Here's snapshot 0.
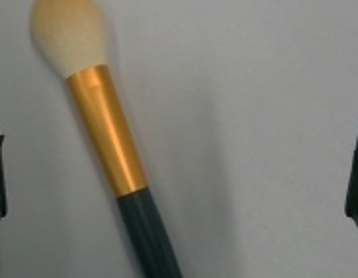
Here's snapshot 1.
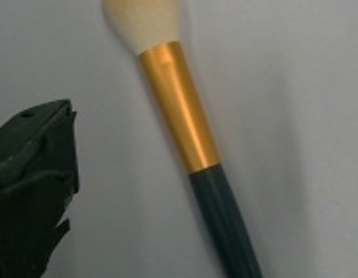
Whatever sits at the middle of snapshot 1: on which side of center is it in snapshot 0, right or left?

left

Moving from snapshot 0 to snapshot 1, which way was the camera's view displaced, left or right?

left

